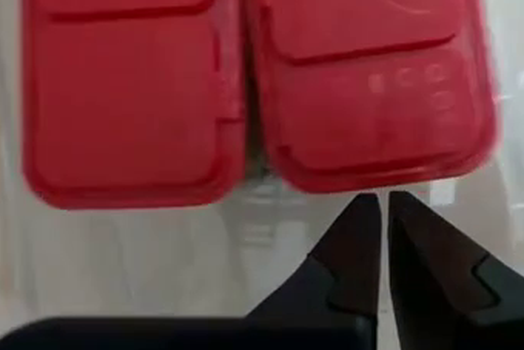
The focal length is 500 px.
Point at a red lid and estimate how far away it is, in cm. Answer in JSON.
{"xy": [134, 117], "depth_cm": 10.1}
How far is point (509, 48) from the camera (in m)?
0.185
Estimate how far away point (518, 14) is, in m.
0.185
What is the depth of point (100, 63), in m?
0.102
